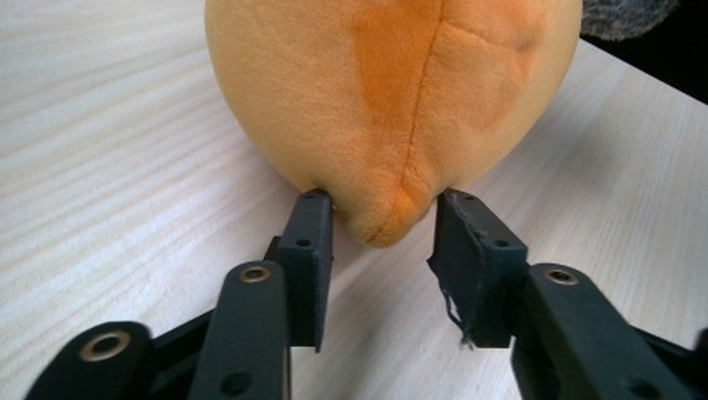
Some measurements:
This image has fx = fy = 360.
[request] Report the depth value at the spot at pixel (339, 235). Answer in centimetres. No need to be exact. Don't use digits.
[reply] Fourteen centimetres
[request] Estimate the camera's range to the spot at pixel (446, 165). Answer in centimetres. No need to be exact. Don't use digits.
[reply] Nine centimetres
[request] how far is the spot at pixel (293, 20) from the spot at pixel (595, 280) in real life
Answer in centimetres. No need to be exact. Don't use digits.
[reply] Sixteen centimetres
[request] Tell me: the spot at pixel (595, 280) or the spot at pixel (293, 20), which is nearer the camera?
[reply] The spot at pixel (293, 20)
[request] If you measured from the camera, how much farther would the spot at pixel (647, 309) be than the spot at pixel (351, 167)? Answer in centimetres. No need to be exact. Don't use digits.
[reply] Six centimetres
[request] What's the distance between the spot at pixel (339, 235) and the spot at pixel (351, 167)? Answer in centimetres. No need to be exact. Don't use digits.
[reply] Five centimetres
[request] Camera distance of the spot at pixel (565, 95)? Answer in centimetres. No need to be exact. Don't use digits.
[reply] Twenty-five centimetres
